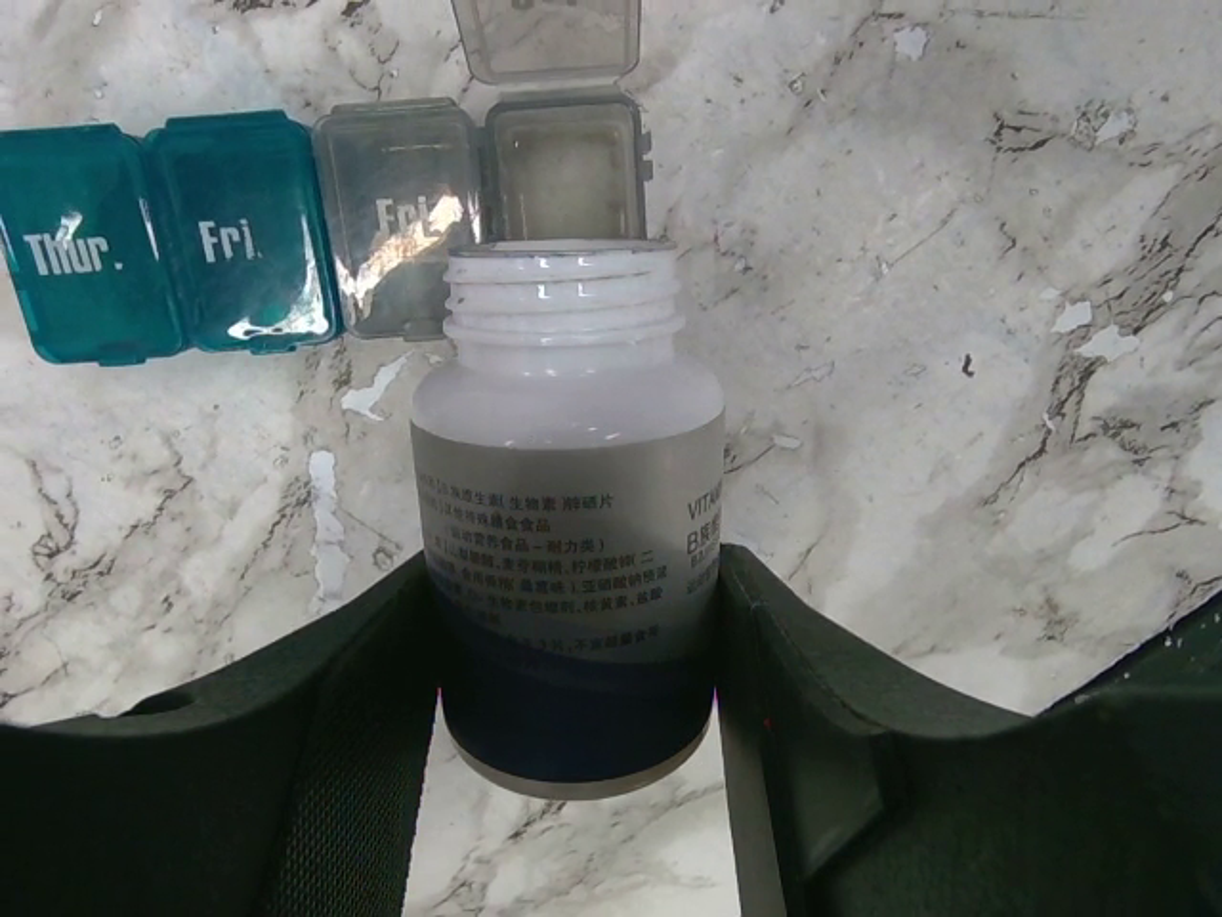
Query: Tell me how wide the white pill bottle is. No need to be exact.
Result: ~45mm
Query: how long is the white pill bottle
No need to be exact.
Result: ~84mm
